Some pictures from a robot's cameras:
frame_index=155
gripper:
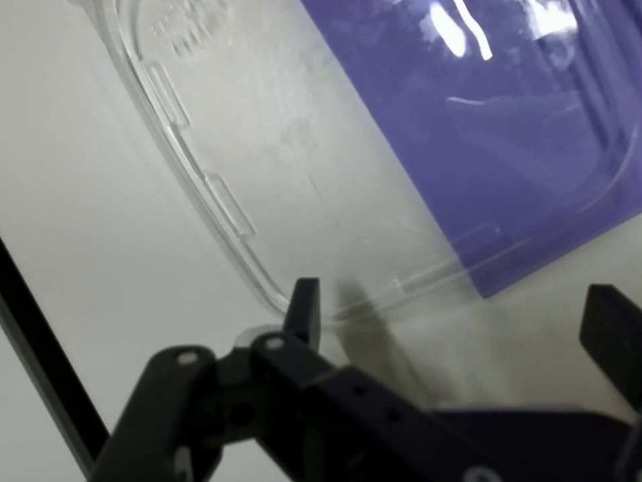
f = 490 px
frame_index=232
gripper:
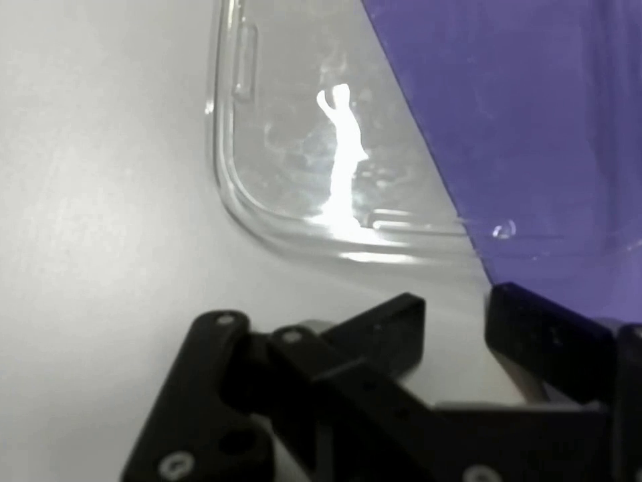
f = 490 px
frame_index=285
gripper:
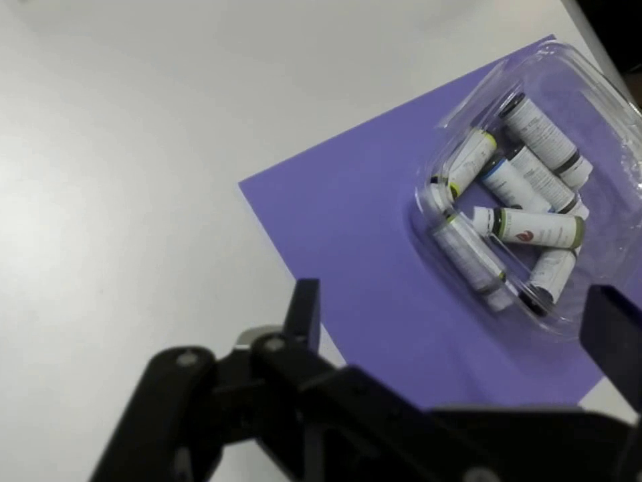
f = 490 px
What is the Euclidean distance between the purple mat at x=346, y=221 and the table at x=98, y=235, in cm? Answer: It's about 14.9 cm.
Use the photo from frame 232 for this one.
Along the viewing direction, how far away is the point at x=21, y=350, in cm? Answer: It's roughly 13.4 cm from the lens.
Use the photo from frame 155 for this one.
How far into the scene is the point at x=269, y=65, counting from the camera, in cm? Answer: Close to 18.5 cm.
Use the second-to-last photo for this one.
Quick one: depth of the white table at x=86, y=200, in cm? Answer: 14.4 cm from the camera.
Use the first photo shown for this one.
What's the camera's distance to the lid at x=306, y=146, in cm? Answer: The camera is 18.4 cm from the lid at x=306, y=146.
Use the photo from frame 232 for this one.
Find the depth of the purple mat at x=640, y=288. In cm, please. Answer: Roughly 16.8 cm.
